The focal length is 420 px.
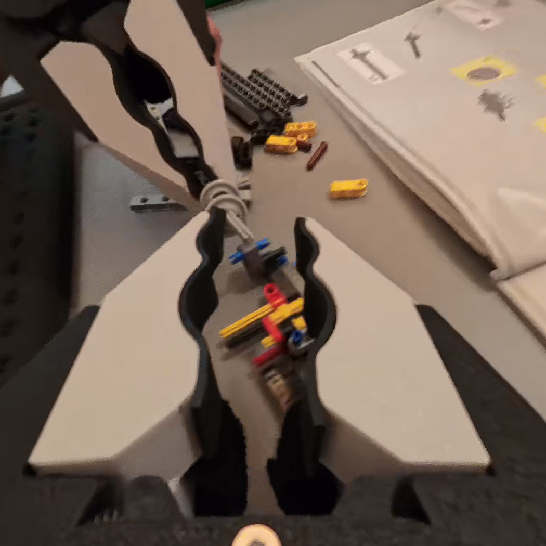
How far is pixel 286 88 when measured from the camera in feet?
1.097

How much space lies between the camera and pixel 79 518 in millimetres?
57

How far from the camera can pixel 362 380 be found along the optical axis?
0.253 feet

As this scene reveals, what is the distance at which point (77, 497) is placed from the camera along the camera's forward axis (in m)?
0.059

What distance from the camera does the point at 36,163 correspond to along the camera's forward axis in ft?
1.016

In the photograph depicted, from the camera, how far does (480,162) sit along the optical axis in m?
0.247

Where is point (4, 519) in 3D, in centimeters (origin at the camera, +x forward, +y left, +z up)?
(5.6, 3.6, -3.3)

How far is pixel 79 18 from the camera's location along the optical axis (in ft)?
0.590

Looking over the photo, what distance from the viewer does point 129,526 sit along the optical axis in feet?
0.172

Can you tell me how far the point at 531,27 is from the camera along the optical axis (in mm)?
328
